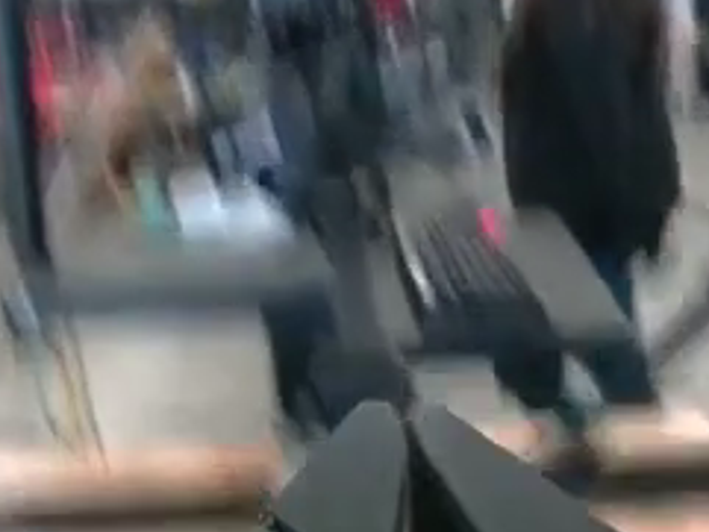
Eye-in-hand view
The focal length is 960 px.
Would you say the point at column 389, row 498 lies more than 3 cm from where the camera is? Yes.
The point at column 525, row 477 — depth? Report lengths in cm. Roughly 8.5 cm.
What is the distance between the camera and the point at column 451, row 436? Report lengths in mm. Its depth is about 96 mm.
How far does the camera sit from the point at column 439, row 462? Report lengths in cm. 8.9 cm, roughly.
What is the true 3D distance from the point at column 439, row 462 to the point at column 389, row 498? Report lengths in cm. The distance is about 1.0 cm.
